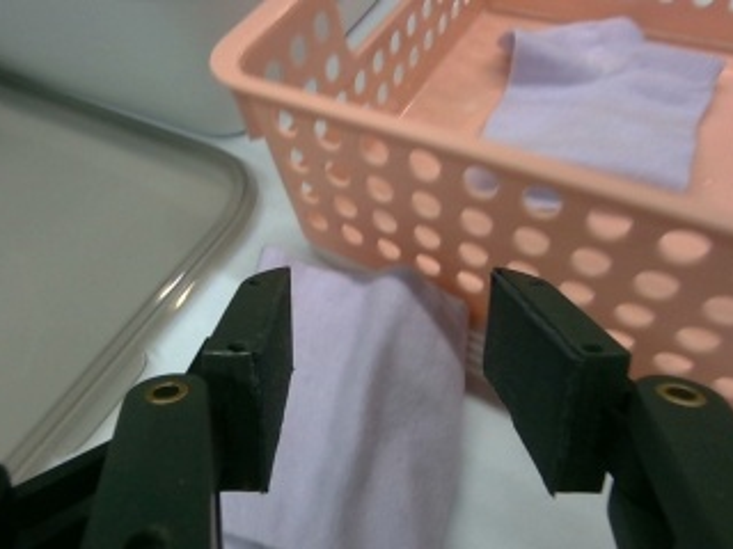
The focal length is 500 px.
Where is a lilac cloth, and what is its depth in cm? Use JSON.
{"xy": [605, 99], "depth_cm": 21.0}
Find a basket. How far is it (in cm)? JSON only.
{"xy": [697, 268], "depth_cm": 10.5}
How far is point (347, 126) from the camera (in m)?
0.128
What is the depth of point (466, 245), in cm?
14.4
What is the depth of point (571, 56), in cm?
22.9
